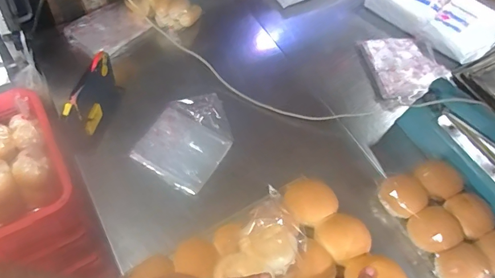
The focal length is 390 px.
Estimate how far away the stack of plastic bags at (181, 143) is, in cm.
90.9
